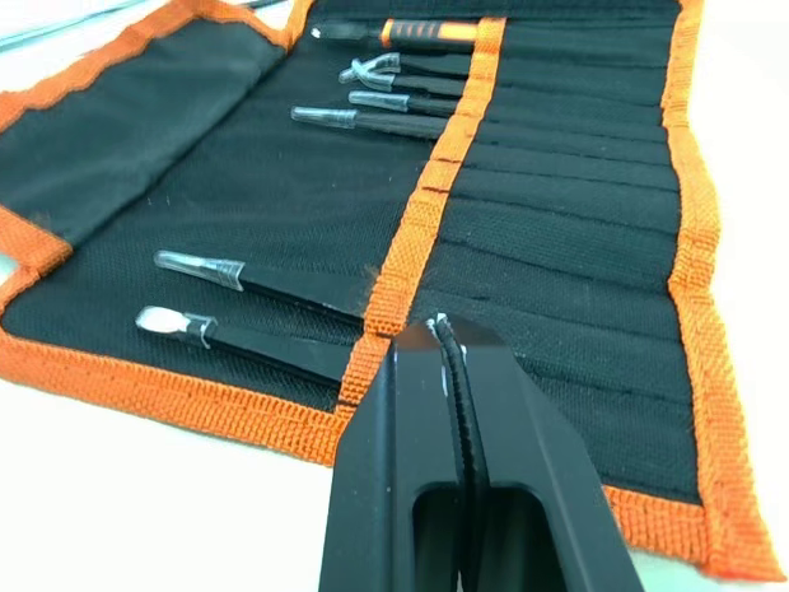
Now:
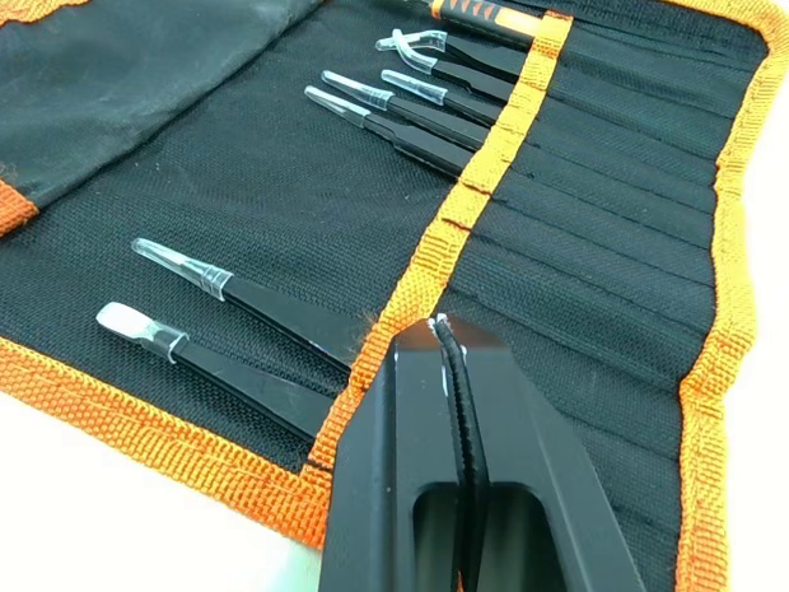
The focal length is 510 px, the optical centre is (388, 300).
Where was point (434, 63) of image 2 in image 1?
[392, 79]
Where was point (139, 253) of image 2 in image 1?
[163, 267]
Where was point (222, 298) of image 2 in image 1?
[240, 288]
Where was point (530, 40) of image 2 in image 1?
[472, 44]
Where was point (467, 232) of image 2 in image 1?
[446, 193]
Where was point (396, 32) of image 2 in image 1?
[354, 63]
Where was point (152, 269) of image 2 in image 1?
[176, 276]
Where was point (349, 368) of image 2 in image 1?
[362, 318]
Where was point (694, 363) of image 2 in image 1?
[673, 262]
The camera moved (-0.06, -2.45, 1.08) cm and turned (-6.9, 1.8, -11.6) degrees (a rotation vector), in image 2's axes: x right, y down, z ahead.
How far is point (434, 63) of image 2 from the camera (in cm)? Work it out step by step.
Same point in image 1: (392, 79)
Lens distortion: small
Corrected for the turn = (392, 79) rotated by (6.9, -1.8, 11.6) degrees = (429, 7)
Disparity in y = 7 − 63 = -56 px
Pixels from centre = 7 − 300 = -293 px
Depth = (focal length × move down − pixels from centre × move ahead) / disparity = (510 × (-2.45) − (-293) × 1.08) / (-56) = (-1249.5 − (-316.44)) / (-56) = -933.06 / (-56) = 16.7 cm
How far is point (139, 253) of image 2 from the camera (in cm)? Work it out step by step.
Same point in image 1: (163, 267)
Lens distortion: small
Corrected for the turn = (163, 267) rotated by (6.9, -1.8, 11.6) degrees = (157, 156)
Disparity in y = 156 − 253 = -97 px
Pixels from centre = 156 − 300 = -144 px
Depth = (focal length × move down − pixels from centre × move ahead) / disparity = (510 × (-2.45) − (-144) × 1.08) / (-97) = (-1249.5 − (-155.52)) / (-97) = -1093.98 / (-97) = 11.3 cm
